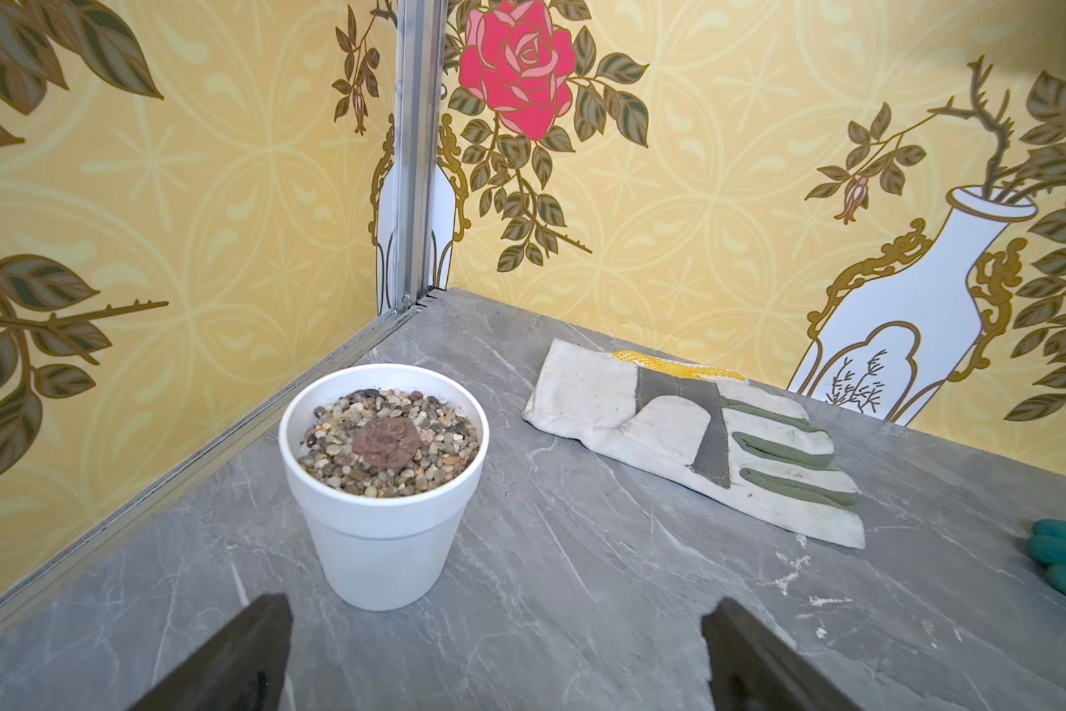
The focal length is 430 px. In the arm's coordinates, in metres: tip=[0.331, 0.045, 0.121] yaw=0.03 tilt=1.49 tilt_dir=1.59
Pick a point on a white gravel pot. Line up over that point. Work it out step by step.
White gravel pot: pixel (383, 542)
Where the gripper would land: below the image
Gap right in the image ~ -0.035 m
Gap up in the image ~ 0.062 m
Image right, in the arm's axes = (cos(yaw), sin(yaw)) = (cos(0.03), sin(0.03)) = (1.000, 0.030)
Image up, in the arm's axes = (-sin(yaw), cos(yaw)) = (-0.030, 1.000)
Move = gap right * image right + gap up * image up = -0.035 * (1.000, 0.030) + 0.062 * (-0.030, 1.000) = (-0.037, 0.061) m
New position = tip + move = (0.331, 0.045) + (-0.037, 0.061) = (0.294, 0.106) m
Length of the move = sqrt((-0.037)**2 + 0.061**2) = 0.071 m
Lined up before the move (within 0.02 m)? 0.071 >= 0.02, so no
